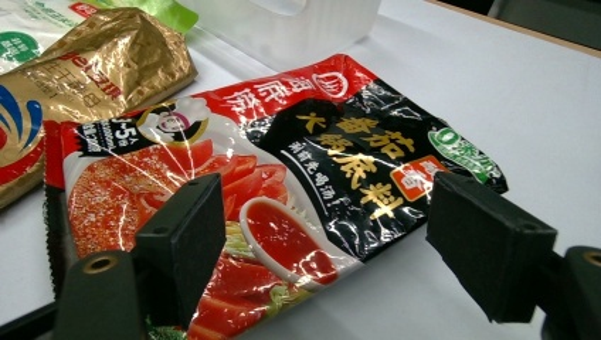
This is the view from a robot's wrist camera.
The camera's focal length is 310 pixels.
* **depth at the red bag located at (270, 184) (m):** 0.146
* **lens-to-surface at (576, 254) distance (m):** 0.060
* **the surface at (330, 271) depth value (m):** 0.125
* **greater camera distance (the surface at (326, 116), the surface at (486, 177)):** surface at (326, 116)
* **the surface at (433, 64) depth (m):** 0.291
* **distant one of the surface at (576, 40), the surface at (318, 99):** surface at (576, 40)
